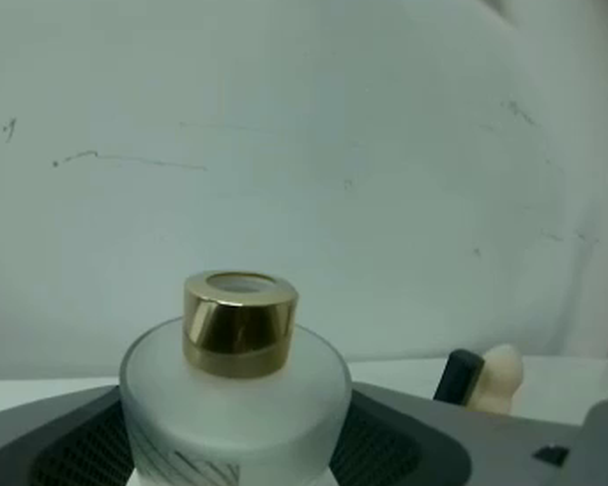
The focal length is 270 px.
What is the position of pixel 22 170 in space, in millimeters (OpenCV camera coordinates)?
(-234, -68, 144)

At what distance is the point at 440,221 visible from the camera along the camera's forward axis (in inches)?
11.15

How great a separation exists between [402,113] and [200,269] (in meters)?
0.239

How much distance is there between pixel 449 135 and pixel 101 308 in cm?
38.5

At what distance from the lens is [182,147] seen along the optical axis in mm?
192

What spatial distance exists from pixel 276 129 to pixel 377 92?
0.108 m

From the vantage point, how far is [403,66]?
248 mm

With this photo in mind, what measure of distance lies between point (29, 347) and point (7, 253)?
0.319 ft

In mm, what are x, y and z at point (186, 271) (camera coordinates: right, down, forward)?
(-96, 24, 205)

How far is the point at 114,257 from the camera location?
0.183 meters

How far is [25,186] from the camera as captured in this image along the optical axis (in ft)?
0.482

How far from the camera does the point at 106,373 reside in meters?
0.188

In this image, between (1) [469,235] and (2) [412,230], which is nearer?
(2) [412,230]

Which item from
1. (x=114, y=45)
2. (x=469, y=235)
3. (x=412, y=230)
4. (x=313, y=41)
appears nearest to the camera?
(x=114, y=45)

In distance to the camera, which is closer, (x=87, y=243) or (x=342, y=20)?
(x=87, y=243)

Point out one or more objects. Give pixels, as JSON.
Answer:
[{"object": "bottle", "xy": [237, 412]}]

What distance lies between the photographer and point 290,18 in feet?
0.677

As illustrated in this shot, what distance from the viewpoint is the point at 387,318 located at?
27.7 cm
